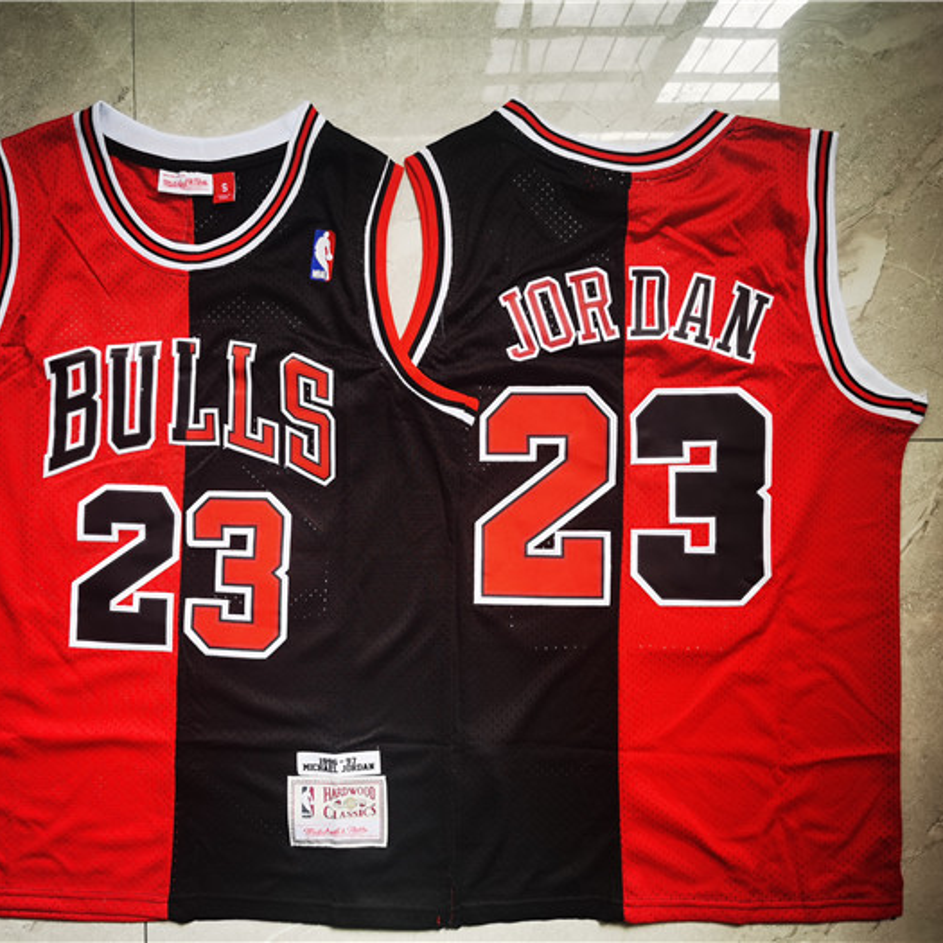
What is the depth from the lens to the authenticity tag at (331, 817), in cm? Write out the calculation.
Edges: (287, 812), (387, 812)
True size across the view ≈ 9.3 cm
Size in the image = 387 − 287 = 100 px
Focal length ≈ 980 px
Distance from the camera = focal length × true size ÷ size in the image = 980 × 9.3 ÷ 100 = 91.1 cm
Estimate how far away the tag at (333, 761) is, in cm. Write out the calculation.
Edges: (296, 764), (381, 762)
True size across the view ≈ 7.9 cm
Size in the image = √((381 − 296)² + (764 − 762)²) = 85 px
Distance from the camera = focal length × true size ÷ size in the image = 980 × 7.9 ÷ 85 = 91.1 cm
